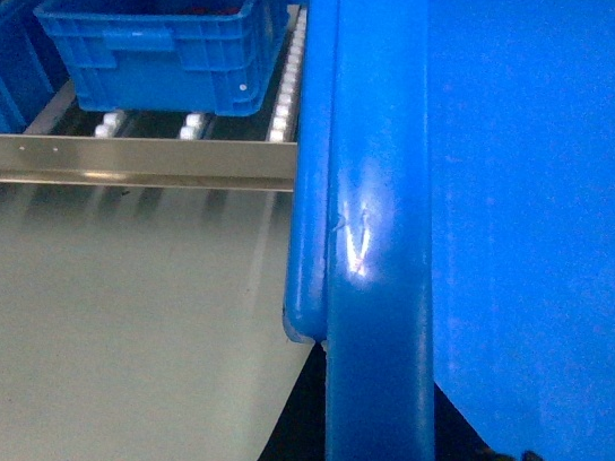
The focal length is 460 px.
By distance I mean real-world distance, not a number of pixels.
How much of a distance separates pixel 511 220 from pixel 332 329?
19.6 cm

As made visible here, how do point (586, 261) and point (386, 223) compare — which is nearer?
point (386, 223)

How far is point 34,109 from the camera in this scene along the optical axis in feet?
2.628

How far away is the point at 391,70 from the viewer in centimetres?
7.2

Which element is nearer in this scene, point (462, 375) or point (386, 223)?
point (386, 223)

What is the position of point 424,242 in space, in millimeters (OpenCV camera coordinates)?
(17, 2, 67)

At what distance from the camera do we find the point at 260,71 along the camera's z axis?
79.7cm

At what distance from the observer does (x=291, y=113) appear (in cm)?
82.8

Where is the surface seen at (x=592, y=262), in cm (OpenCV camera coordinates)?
(14.3, 1.6, 22.6)

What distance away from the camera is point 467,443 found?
63 mm

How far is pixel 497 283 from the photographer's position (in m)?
0.221

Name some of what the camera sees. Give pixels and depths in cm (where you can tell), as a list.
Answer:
- shelf (121,161)
- blue box (166,50): 70.7 cm

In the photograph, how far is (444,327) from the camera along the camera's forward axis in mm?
224

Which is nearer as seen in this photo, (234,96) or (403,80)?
(403,80)

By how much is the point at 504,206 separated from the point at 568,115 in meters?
0.064

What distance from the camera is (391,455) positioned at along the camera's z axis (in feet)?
0.199

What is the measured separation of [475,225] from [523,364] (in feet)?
0.232
